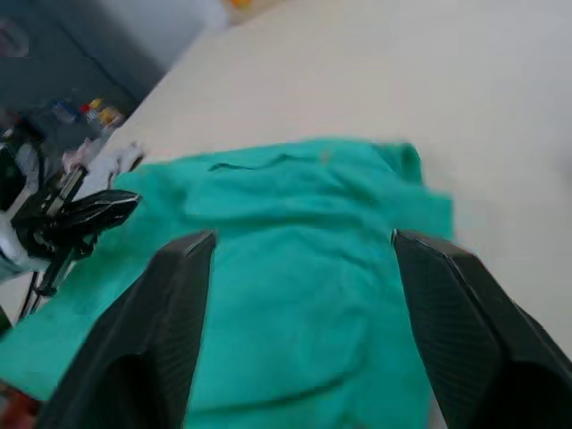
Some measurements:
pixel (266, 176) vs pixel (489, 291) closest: Pixel (489, 291)
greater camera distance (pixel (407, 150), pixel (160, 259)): Pixel (407, 150)
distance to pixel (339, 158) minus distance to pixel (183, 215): -6.9 centimetres
